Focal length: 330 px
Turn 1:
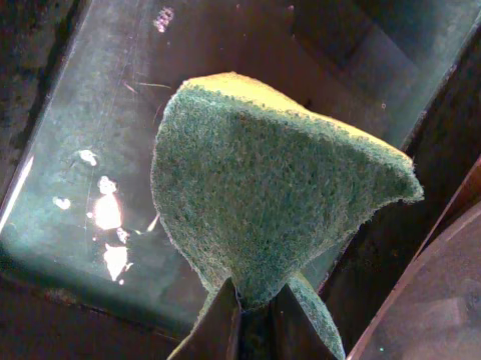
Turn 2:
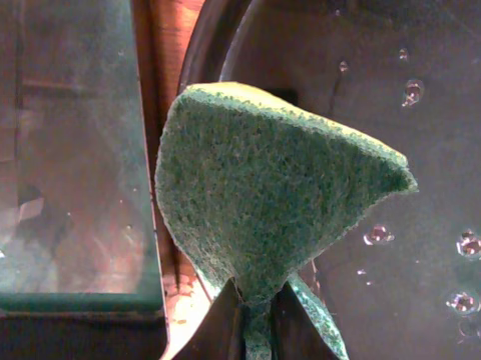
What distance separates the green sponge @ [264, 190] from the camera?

Approx. 8.1 cm.

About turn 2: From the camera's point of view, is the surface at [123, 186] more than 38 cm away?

No.

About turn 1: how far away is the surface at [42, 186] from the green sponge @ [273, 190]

Approx. 13.3 cm.

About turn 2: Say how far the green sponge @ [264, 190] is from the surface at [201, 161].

Approx. 2.0 cm.

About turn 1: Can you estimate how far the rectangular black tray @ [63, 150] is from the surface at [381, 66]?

Approx. 16.3 cm.

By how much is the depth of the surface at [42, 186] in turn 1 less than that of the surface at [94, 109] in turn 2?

3.8 cm.

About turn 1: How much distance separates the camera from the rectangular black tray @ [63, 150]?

Approx. 15.8 cm.

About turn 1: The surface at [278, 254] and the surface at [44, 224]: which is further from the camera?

The surface at [44, 224].

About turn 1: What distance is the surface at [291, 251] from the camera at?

Approx. 8.1 cm.

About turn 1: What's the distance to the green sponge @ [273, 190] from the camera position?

Approx. 7.8 cm.

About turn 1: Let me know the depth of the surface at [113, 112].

Approx. 15.6 cm.

